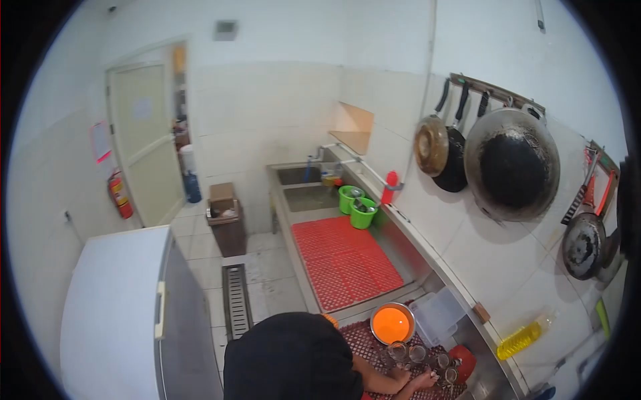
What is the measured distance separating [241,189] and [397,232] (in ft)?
5.019

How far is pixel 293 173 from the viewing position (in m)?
1.670

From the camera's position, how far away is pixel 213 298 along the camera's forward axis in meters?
1.637

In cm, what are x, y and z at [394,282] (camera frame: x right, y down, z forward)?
(37.7, 38.1, 95.9)

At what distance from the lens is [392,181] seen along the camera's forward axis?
1126mm

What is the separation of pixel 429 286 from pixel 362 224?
0.558 meters

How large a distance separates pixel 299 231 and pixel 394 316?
72.9 cm

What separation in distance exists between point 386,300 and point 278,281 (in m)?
1.299

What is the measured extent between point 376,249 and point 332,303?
1.459 ft

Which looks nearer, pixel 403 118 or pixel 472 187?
pixel 472 187

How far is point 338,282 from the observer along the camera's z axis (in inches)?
37.02

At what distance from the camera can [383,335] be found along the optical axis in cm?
68.0

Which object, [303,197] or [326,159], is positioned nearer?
[303,197]

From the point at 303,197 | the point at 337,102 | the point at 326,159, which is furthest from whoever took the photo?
the point at 326,159

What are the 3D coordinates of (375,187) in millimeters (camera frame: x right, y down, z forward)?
(381, -147, 1416)

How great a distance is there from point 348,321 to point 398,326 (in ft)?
0.698

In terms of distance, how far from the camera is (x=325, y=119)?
6.026 ft

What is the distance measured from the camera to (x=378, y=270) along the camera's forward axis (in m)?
1.023

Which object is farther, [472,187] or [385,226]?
[385,226]

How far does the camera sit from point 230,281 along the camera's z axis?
71.26 inches

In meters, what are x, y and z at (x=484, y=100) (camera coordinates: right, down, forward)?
(0.597, -0.394, 0.489)

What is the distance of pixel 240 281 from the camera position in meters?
1.836

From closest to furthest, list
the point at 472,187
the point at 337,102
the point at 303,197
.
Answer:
the point at 472,187
the point at 303,197
the point at 337,102
